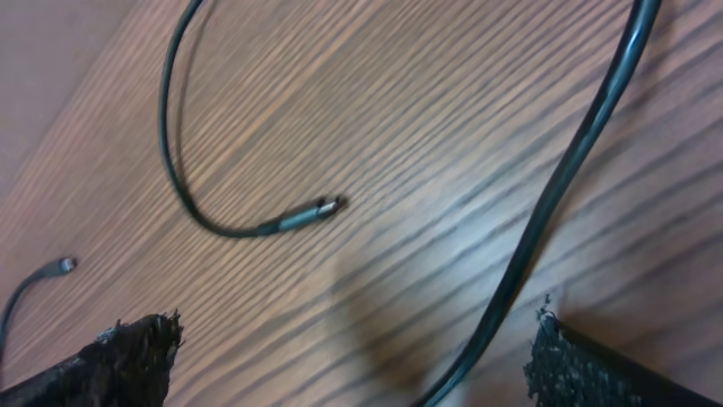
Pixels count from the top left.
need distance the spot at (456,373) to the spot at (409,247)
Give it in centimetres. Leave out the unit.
4.5
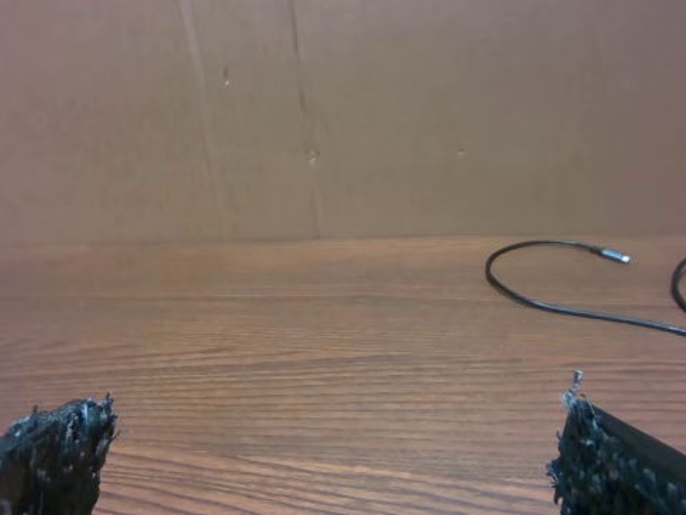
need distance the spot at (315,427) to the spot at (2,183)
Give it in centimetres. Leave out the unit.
69.4
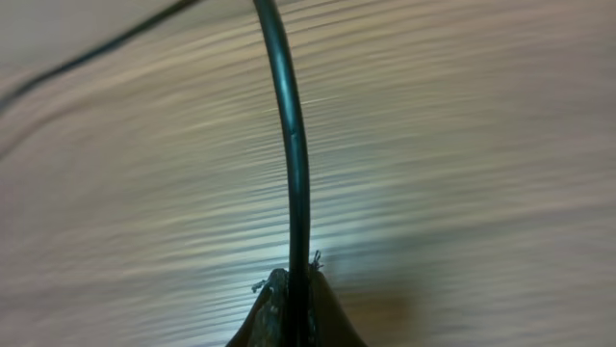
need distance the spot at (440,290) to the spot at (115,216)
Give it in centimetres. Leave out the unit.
16.9
